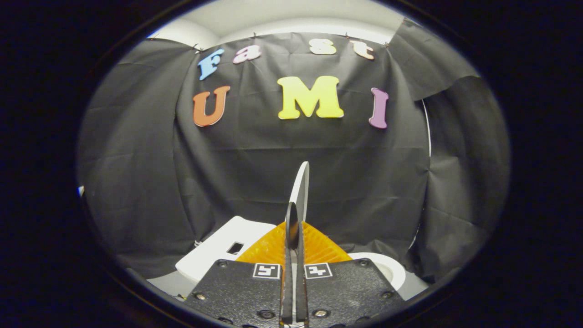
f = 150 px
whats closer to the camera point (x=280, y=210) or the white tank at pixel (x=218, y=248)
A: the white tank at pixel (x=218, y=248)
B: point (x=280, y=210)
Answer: A
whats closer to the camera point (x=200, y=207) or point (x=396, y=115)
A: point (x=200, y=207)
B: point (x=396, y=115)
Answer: B
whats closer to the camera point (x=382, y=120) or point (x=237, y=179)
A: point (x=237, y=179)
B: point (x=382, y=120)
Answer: B
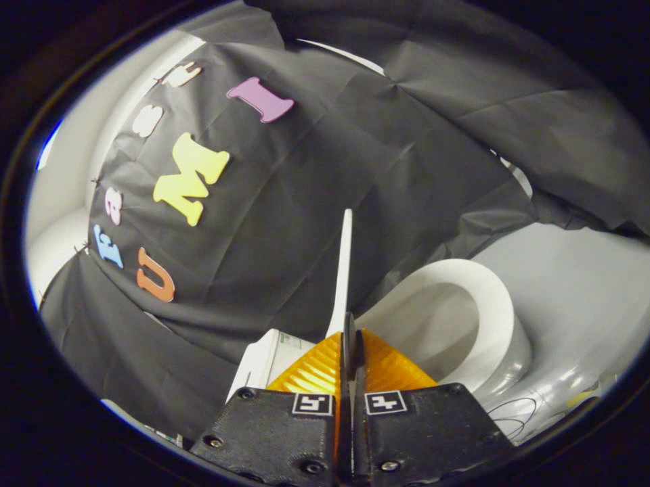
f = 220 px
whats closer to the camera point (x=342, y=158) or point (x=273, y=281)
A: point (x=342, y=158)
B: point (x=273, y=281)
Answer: A
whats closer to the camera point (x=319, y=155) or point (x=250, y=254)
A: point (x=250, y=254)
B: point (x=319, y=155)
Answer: B
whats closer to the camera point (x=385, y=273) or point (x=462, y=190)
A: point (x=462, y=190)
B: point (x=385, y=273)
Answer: A
